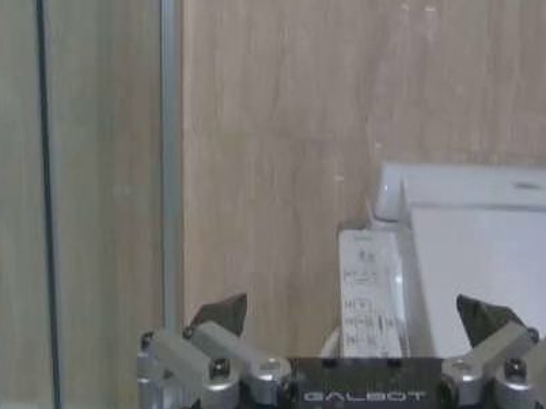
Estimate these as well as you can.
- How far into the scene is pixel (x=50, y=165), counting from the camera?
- 0.598 m.
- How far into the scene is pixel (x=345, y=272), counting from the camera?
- 0.596 m.
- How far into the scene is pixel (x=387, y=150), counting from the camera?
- 0.862 m.
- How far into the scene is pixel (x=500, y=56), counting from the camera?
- 0.806 m.
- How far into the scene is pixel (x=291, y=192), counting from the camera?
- 0.889 m.
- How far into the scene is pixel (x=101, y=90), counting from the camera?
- 0.716 m.
